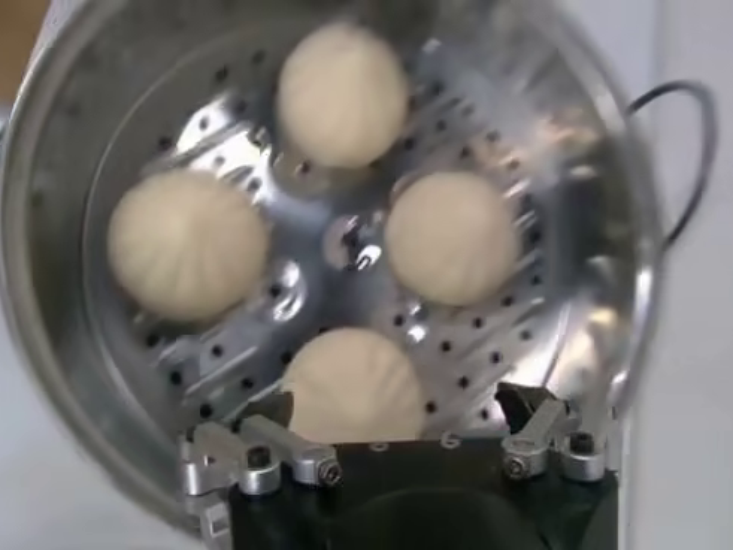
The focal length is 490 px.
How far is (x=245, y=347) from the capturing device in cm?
26.3

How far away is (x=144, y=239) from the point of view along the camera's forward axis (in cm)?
22.7

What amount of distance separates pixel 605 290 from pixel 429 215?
10.8 cm

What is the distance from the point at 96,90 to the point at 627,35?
1.808 feet

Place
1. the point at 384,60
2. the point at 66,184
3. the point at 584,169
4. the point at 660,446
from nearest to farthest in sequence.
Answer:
the point at 66,184, the point at 384,60, the point at 584,169, the point at 660,446

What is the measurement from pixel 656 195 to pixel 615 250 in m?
0.035

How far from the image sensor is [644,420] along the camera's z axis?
45.6cm

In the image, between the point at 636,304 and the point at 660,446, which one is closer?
the point at 636,304

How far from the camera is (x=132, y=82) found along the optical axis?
0.253 metres

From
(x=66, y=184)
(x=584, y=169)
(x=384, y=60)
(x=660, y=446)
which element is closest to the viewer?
(x=66, y=184)

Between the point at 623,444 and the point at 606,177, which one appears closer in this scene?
the point at 606,177

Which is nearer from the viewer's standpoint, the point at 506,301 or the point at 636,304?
the point at 636,304

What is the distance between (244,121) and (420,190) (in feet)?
0.360

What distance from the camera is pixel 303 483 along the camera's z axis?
0.483 feet

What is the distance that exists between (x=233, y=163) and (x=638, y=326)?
23.3 cm

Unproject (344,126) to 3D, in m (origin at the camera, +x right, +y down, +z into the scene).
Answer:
(-0.011, -0.076, 0.254)

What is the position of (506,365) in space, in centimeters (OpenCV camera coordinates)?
(8.1, 5.2, 28.1)

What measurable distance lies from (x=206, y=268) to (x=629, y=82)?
51.6 cm

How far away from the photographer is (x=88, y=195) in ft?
0.808

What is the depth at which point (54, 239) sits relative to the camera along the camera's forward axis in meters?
0.219

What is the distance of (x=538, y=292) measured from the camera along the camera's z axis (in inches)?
11.46

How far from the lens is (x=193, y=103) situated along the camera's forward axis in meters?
0.280

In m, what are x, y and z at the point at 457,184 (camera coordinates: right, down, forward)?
(0.048, -0.048, 0.260)
